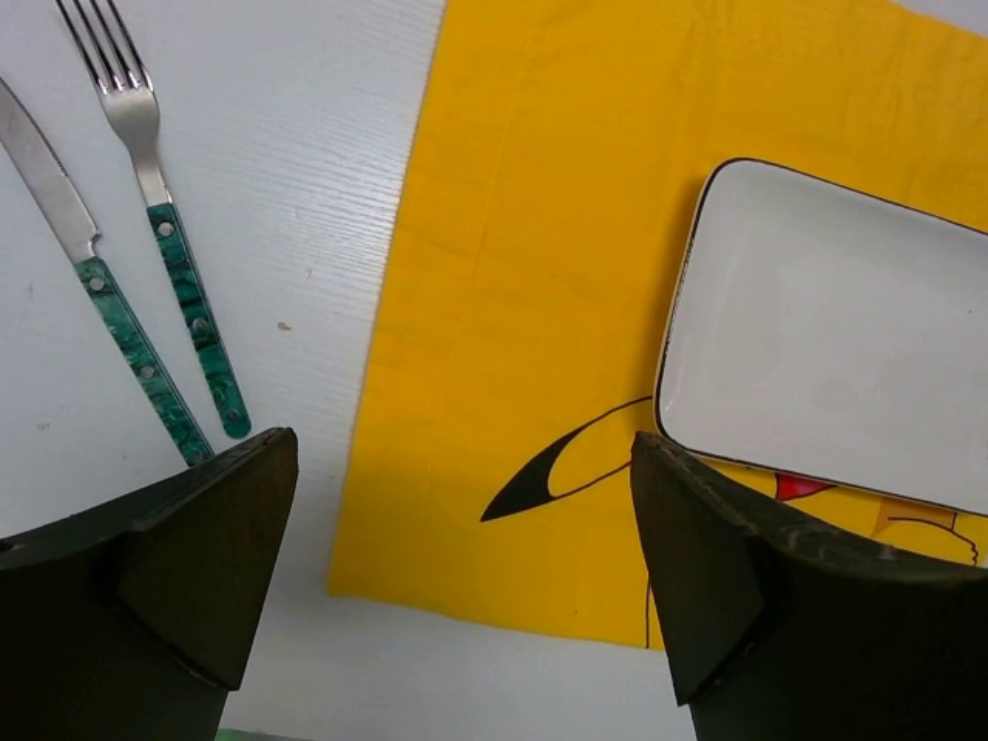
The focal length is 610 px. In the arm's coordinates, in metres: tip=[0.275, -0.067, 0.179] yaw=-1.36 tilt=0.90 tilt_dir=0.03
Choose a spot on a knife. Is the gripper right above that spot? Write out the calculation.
Knife: at (33, 155)
Spot straight below the gripper: (403, 406)
Offset right in the image ≈ -0.169 m
Offset up in the image ≈ 0.117 m
Image right, in the arm's axes = (cos(yaw), sin(yaw)) = (cos(-1.36), sin(-1.36)) = (0.209, -0.978)
Image up, in the arm's axes = (-sin(yaw), cos(yaw)) = (0.978, 0.209)
Move = offset right × image right + offset up × image up = -0.169 × (0.209, -0.978) + 0.117 × (0.978, 0.209) = (0.079, 0.190) m
Target = tip + move = (0.275, -0.067) + (0.079, 0.190) = (0.354, 0.123) m
Distance to move = √(0.079² + 0.190²) = 0.206 m
Lined up (within 0.02 m)? 0.206 ≥ 0.02, so no
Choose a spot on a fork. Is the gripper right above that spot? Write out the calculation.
Fork: at (121, 81)
Spot straight below the gripper: (403, 406)
Offset right in the image ≈ -0.132 m
Offset up in the image ≈ 0.153 m
Image right, in the arm's axes = (cos(yaw), sin(yaw)) = (cos(-1.36), sin(-1.36)) = (0.209, -0.978)
Image up, in the arm's axes = (-sin(yaw), cos(yaw)) = (0.978, 0.209)
Move = offset right × image right + offset up × image up = -0.132 × (0.209, -0.978) + 0.153 × (0.978, 0.209) = (0.122, 0.161) m
Target = tip + move = (0.275, -0.067) + (0.122, 0.161) = (0.397, 0.094) m
Distance to move = √(0.122² + 0.161²) = 0.202 m
Lined up (within 0.02 m)? 0.202 ≥ 0.02, so no
